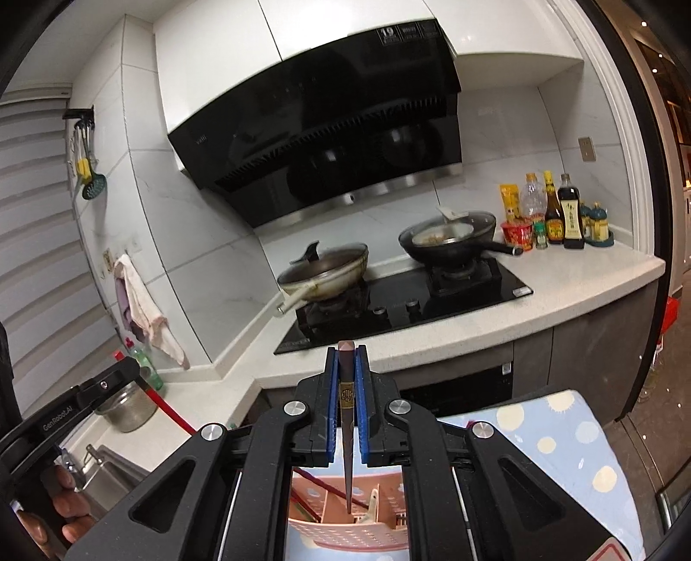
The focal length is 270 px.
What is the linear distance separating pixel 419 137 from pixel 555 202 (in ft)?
1.818

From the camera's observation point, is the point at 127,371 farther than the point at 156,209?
No

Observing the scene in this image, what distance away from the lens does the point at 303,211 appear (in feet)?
3.363

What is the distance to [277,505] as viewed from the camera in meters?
0.042

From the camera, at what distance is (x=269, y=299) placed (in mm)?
1130

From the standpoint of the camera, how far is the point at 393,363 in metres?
0.590

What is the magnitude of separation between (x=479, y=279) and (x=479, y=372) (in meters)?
0.283

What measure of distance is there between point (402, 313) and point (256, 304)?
1.942 feet

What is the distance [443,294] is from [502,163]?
658mm

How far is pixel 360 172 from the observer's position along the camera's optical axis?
89.7 cm

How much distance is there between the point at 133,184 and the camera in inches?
20.98

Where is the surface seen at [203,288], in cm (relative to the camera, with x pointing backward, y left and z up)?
(-75.7, 45.3, 0.6)

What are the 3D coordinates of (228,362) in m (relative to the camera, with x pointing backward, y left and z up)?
(-0.764, 0.373, -0.229)

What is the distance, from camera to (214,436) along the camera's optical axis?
61 mm

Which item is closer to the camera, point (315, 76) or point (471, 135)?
point (315, 76)

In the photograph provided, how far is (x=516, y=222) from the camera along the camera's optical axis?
84.5 cm

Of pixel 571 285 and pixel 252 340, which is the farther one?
pixel 252 340

